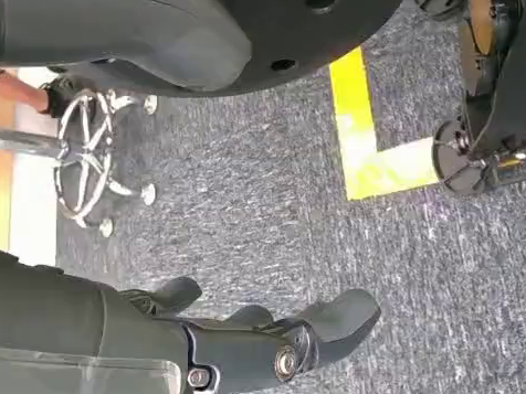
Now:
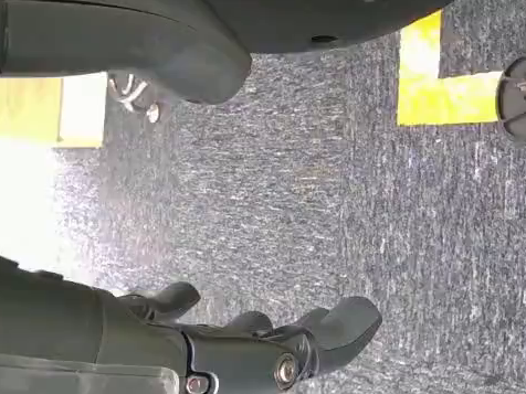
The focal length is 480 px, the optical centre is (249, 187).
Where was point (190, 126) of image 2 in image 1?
[146, 234]
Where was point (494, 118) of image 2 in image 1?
[435, 180]
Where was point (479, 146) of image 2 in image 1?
[427, 207]
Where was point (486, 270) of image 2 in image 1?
[461, 327]
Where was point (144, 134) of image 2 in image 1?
[98, 249]
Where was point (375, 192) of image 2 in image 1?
[338, 268]
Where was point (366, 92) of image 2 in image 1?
[313, 174]
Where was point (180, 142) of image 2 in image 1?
[137, 252]
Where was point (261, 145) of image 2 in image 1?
[219, 241]
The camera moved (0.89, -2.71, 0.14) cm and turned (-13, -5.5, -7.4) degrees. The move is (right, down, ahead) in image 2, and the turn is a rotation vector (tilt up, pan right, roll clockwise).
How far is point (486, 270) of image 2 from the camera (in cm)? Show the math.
In image 1: (461, 327)
Lens distortion: small
Corrected for the turn = (461, 327) rotated by (13, 5.5, 7.4) degrees = (494, 247)
Disparity in y = 247 - 270 = -23 px
Pixels from centre = 247 - 187 = 60 px
Depth = (focal length * move down - pixels from centre * move ahead) / disparity = (480 * (-2.71) - 60 * 0.14) / (-23) = (-1300.8 - 8.4) / (-23) = -1309.2 / (-23) = 56.9 cm
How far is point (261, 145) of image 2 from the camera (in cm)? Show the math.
In image 1: (219, 241)
Lens distortion: small
Corrected for the turn = (219, 241) rotated by (13, 5.5, 7.4) degrees = (266, 131)
Disparity in y = 131 - 145 = -14 px
Pixels from centre = 131 - 187 = -56 px
Depth = (focal length * move down - pixels from centre * move ahead) / disparity = (480 * (-2.71) - (-56) * 0.14) / (-14) = (-1300.8 - (-7.84)) / (-14) = -1292.96 / (-14) = 92.4 cm
